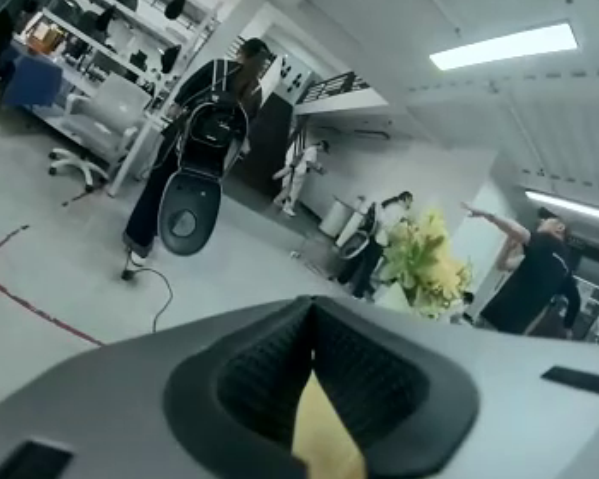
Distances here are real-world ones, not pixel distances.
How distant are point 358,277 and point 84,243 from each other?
2995 mm

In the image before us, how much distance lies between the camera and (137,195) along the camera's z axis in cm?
218.4

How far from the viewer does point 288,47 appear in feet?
20.16

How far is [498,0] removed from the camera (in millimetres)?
1039

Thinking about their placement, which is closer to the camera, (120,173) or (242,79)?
(242,79)

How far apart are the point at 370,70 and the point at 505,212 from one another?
2984mm

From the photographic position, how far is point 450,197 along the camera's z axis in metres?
3.35

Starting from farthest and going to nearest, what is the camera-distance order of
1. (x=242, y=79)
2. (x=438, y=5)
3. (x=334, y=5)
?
(x=334, y=5) → (x=438, y=5) → (x=242, y=79)

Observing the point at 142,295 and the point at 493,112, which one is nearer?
the point at 142,295

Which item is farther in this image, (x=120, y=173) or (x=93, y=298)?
(x=120, y=173)

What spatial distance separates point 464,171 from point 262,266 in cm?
307.1

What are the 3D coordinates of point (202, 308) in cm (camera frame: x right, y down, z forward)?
(-57.6, 43.4, 155.2)

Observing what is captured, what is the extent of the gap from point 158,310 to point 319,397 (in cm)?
118.0

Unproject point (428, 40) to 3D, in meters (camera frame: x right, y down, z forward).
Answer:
(1.325, -1.923, 1.892)

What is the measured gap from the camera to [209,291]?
1744mm

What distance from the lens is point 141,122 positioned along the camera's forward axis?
1801mm

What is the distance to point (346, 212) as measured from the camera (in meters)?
4.66

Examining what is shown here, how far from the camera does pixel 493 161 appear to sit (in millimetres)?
2937

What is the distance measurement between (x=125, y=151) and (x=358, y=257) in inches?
114.81

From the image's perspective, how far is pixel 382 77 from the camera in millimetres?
2874

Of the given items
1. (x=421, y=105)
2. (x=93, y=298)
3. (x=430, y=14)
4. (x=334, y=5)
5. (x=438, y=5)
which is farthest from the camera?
(x=421, y=105)

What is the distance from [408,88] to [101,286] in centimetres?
387.8

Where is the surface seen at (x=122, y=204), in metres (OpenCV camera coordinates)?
(-1.445, -0.220, 1.876)
